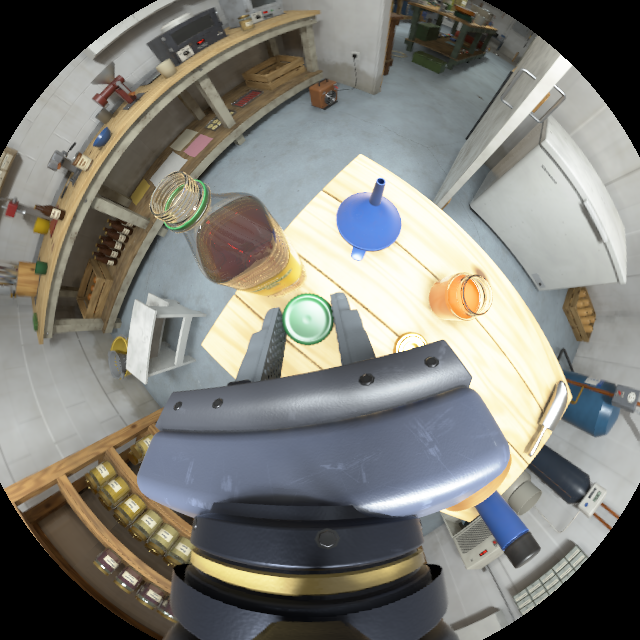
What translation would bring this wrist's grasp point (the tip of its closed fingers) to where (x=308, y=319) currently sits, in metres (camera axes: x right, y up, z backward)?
(0.001, -0.005, 0.012)

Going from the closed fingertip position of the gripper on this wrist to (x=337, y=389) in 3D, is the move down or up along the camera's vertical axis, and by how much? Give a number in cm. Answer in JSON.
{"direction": "down", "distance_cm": 2.6}

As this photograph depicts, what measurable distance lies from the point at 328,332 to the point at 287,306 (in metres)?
0.033

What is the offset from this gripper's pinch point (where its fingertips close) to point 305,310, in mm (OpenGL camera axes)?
(-1, 1, 12)

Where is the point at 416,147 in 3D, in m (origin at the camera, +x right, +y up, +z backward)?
(0.724, 1.294, -1.144)

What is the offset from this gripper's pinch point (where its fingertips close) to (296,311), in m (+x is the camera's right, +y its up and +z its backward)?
(-0.007, 0.000, 0.011)

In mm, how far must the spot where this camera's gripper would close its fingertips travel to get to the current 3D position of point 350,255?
226

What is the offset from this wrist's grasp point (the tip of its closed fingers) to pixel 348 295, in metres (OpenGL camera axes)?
(0.055, 0.035, -0.195)

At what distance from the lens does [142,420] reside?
820 mm

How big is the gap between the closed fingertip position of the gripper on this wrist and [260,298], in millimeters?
230

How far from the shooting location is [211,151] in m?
1.069

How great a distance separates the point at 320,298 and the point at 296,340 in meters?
0.032

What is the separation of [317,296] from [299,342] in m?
0.033

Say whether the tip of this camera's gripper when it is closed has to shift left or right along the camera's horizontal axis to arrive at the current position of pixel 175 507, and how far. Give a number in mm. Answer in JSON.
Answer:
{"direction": "left", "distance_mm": 33}

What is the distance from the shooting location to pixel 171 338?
4.383 ft

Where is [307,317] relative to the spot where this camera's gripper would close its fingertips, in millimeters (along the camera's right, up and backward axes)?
(0, -4, 12)

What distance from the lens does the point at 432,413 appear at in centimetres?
4.4

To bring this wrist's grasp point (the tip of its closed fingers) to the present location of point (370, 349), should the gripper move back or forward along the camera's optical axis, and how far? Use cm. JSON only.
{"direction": "back", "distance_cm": 6.6}

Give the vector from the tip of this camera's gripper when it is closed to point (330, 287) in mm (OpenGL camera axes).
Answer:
(26, 48, -197)

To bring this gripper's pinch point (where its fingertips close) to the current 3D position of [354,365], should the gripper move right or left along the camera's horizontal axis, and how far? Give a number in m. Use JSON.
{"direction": "right", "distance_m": 0.020}
